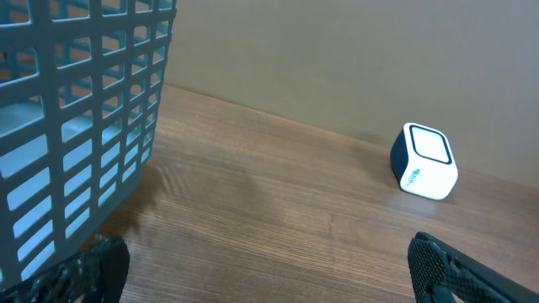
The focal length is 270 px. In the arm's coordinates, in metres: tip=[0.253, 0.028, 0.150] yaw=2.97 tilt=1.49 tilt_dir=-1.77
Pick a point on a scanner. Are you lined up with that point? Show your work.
Scanner: at (424, 161)
Where the gripper would land, going straight down: below the picture
Offset right in the picture ≈ 0.293 m
Offset up in the picture ≈ 0.321 m
Picture right, in the arm's axes = (cos(yaw), sin(yaw)) = (cos(2.97), sin(2.97)) = (-0.985, 0.171)
Picture up, in the arm's axes = (-sin(yaw), cos(yaw)) = (-0.171, -0.985)
Move = offset right × picture right + offset up × picture up = 0.293 × (-0.985, 0.171) + 0.321 × (-0.171, -0.985) = (-0.343, -0.266) m
New position = tip + move = (0.253, 0.028) + (-0.343, -0.266) = (-0.090, -0.238) m
Length of the move = √((-0.343)² + (-0.266)²) = 0.434 m
Lined up (within 0.02 m)? 0.434 ≥ 0.02, so no
